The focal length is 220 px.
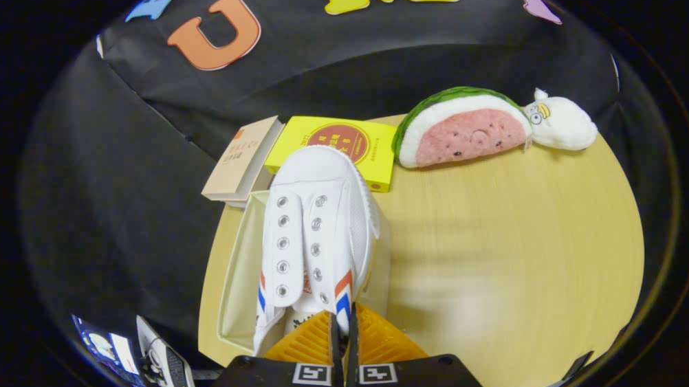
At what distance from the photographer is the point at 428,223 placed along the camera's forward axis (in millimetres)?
360

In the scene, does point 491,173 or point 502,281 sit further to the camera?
point 491,173

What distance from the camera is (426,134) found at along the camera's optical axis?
35.1 centimetres

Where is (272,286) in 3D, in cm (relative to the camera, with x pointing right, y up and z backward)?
(-4.7, -6.8, -12.6)

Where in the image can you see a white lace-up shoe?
(315,231)

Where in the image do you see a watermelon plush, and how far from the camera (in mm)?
(465, 129), 326 mm

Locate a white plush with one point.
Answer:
(564, 125)

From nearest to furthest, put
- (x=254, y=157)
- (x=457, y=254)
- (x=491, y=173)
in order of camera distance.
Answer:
(x=457, y=254)
(x=491, y=173)
(x=254, y=157)

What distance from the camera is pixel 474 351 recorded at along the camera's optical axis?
192 mm

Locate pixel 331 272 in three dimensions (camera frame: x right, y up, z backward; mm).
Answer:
(-8, -55, -126)

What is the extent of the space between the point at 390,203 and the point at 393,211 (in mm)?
21

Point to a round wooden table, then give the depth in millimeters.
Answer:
[508,245], 273 millimeters

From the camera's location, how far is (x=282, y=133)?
1.567 feet

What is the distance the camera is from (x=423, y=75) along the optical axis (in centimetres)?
48.5

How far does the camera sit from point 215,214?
84.5 cm

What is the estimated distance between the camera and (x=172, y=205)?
67.4 cm

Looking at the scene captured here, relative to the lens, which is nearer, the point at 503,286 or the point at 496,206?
the point at 503,286

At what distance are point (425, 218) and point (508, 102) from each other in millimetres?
304

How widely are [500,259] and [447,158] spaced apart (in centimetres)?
22.4

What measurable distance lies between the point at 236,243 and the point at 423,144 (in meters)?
0.35

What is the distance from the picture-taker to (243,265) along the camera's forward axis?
291mm

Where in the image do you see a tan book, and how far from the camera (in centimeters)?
(243, 159), 48.4 centimeters

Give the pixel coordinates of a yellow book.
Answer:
(344, 146)
